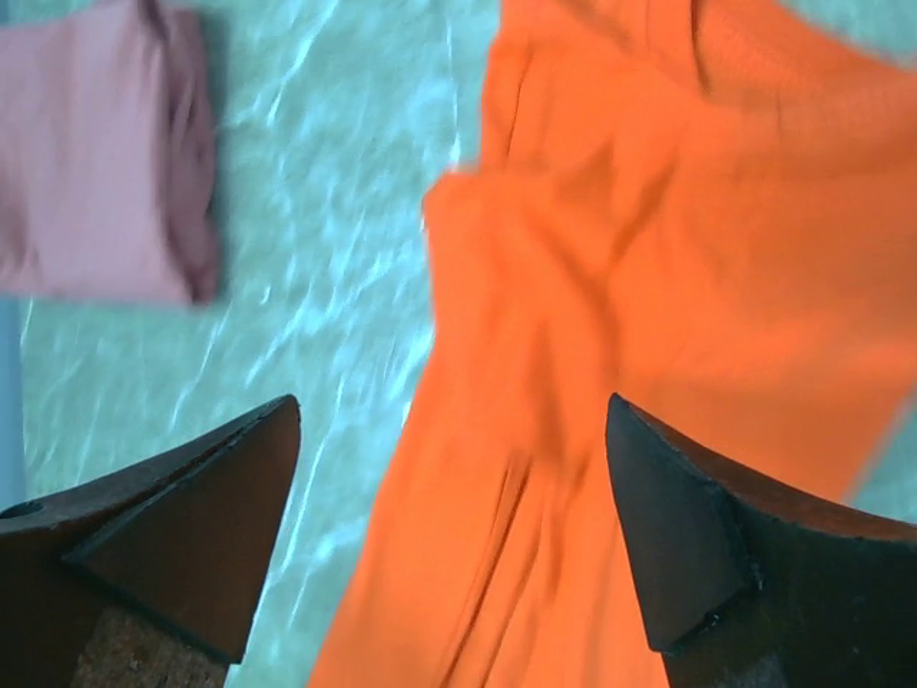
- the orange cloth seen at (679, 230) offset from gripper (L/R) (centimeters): right 10.0
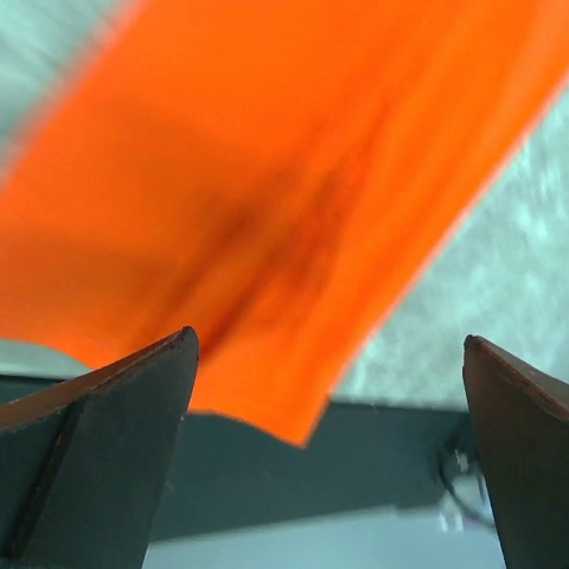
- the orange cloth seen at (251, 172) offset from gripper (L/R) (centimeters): left 4.2
